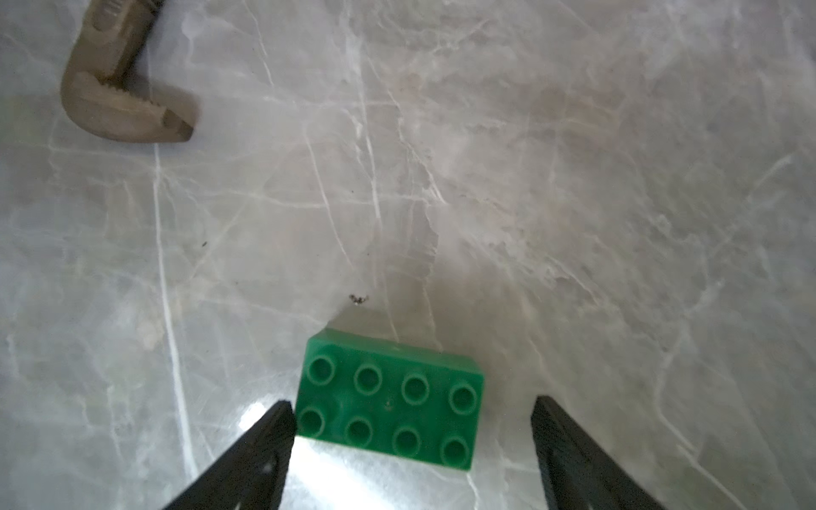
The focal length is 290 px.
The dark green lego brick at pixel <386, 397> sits 0.9 centimeters from the gripper's fingertips.
